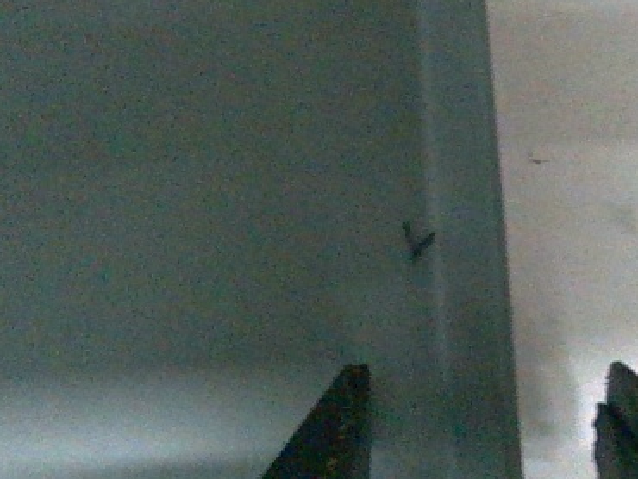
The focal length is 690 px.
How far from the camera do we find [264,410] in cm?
10.8

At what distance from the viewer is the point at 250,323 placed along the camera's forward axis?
4.38 inches

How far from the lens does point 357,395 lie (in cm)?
8.7

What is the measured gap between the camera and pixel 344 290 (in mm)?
111

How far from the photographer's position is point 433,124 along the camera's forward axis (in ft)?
0.373

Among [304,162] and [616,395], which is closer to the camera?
[616,395]

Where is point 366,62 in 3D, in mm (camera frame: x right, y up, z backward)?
(8, 31, -119)

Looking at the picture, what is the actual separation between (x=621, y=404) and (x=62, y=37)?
10.9 centimetres

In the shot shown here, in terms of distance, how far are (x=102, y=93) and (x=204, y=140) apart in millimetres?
20

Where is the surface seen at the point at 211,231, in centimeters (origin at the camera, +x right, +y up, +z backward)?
(-1.7, 0.1, -11.6)

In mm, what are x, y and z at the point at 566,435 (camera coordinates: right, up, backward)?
(38, -30, -102)

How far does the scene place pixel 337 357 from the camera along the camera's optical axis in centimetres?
10.8

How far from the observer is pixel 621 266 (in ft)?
0.355

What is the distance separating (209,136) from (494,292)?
0.180 ft

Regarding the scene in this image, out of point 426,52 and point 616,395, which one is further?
point 426,52

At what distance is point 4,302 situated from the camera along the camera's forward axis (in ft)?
0.385

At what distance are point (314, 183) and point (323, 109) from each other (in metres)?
0.013

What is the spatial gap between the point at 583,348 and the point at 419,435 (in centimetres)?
2.9

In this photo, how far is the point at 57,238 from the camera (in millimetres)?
119

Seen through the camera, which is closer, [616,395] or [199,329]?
[616,395]
